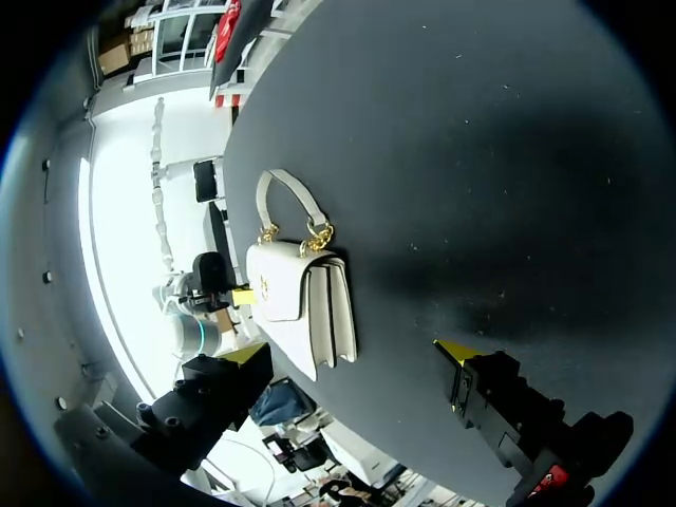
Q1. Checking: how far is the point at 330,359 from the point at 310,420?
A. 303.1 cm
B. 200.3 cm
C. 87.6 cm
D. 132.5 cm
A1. A

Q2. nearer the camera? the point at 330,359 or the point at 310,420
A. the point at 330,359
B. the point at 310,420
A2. A

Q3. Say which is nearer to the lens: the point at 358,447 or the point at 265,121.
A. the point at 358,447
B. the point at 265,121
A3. B

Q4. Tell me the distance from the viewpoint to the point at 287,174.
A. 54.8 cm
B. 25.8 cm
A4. B

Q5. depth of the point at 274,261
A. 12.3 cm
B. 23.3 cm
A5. B

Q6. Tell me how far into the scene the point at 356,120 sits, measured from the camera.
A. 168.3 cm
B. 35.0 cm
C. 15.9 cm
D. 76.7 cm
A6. C

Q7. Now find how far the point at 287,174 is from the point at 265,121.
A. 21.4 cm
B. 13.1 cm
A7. B

